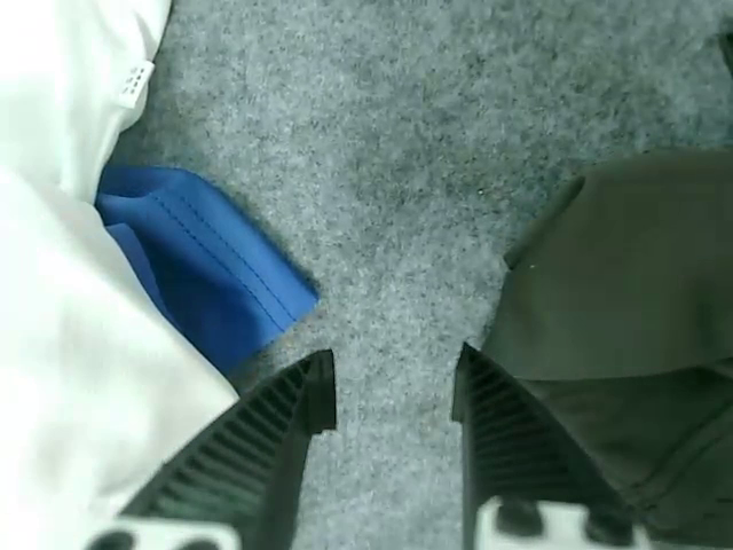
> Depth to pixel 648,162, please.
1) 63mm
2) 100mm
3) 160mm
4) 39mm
3
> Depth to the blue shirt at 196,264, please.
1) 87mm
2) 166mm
2
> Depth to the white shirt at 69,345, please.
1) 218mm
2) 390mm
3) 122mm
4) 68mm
3
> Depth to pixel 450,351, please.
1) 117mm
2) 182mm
2
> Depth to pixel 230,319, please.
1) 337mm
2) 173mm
2
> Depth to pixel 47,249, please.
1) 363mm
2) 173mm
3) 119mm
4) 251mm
3
